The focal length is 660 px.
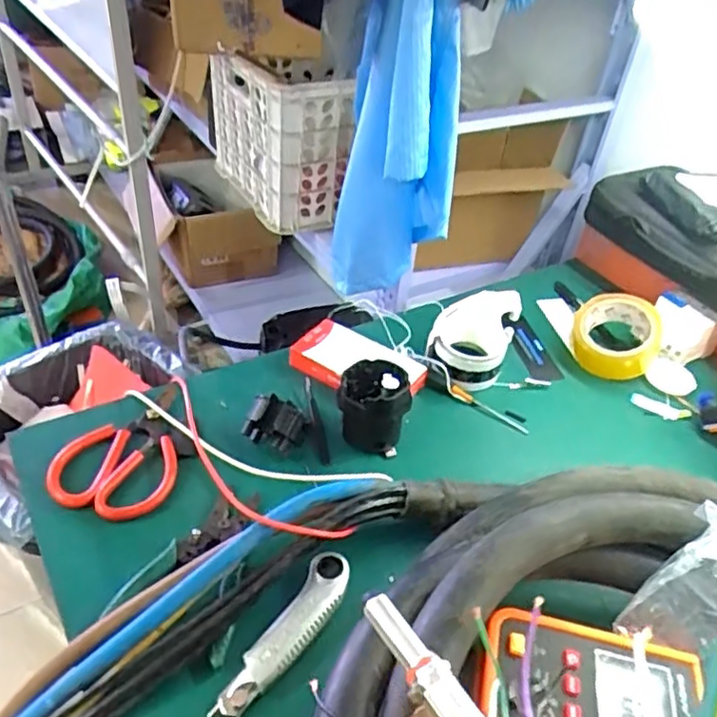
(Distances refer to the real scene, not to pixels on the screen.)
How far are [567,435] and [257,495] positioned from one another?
14.66 inches

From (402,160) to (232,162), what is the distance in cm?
72.5

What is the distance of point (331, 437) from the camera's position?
73.0cm

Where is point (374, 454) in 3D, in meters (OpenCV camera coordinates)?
(0.017, 0.102, 0.706)

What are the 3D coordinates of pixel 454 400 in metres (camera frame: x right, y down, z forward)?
(0.113, 0.050, 0.783)

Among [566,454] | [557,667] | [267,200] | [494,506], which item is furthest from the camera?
[267,200]

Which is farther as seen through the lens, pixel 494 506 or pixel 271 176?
pixel 271 176

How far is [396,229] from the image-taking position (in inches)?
35.44

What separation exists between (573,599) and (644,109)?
2.828ft

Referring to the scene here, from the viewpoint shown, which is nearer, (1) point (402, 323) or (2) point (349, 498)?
(2) point (349, 498)

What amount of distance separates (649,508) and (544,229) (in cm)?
78.9

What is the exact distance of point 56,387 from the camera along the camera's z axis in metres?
1.28

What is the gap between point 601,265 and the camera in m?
1.02

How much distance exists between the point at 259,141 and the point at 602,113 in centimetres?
61.6

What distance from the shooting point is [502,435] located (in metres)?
0.76

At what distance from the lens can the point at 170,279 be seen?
7.983 ft

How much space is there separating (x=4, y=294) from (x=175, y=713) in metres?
2.15

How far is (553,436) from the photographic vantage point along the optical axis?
772 millimetres

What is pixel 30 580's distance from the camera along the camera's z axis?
1471 mm

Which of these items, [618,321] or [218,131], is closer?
[618,321]

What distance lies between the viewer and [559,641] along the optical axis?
1.621ft

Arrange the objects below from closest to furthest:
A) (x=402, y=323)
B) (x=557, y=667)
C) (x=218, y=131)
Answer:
(x=557, y=667)
(x=402, y=323)
(x=218, y=131)

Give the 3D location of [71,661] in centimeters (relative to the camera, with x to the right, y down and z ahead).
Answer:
(-21.6, 22.8, 49.8)
